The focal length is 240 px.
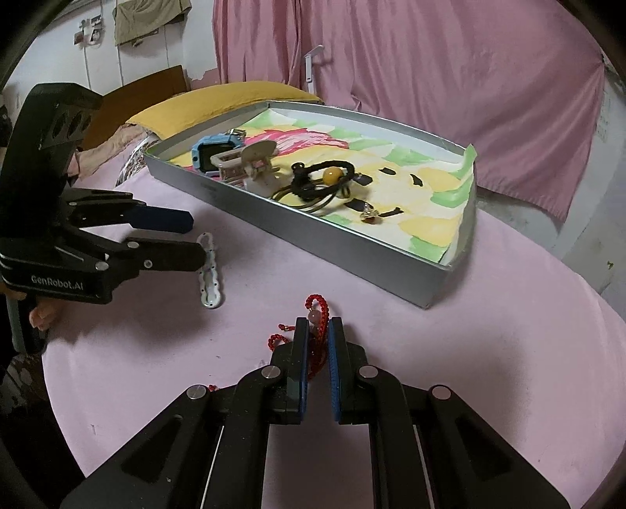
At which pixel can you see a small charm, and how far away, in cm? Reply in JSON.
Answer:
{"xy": [370, 213], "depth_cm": 18.0}

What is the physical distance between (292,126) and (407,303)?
32.3 cm

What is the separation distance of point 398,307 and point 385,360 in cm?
3.5

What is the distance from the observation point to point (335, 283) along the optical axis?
14.9 cm

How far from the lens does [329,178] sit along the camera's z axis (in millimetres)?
187

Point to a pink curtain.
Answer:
[430,58]

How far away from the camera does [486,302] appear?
0.453 ft

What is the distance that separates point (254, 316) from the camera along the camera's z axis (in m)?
0.13

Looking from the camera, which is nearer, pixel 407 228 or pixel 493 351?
pixel 493 351

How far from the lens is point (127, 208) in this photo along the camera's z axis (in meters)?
0.14

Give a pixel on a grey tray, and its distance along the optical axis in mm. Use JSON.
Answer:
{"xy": [352, 244], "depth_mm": 130}

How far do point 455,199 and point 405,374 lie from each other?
0.17 meters

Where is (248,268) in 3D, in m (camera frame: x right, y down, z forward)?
(-0.044, 0.003, 0.156)

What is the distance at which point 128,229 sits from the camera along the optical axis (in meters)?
0.18

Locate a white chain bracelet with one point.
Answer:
(209, 274)

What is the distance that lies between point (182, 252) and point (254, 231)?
0.06m

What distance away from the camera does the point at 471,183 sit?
7.37 inches

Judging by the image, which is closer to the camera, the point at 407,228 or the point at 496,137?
the point at 407,228

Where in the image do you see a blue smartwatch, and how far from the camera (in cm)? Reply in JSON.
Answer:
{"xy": [213, 150], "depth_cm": 20.4}

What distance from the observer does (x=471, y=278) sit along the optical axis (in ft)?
0.49

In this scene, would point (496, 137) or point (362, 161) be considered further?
point (496, 137)

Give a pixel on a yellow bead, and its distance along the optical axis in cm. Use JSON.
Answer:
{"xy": [331, 174], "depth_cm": 18.5}

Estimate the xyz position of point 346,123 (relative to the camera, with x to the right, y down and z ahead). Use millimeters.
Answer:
(49, -213, 318)
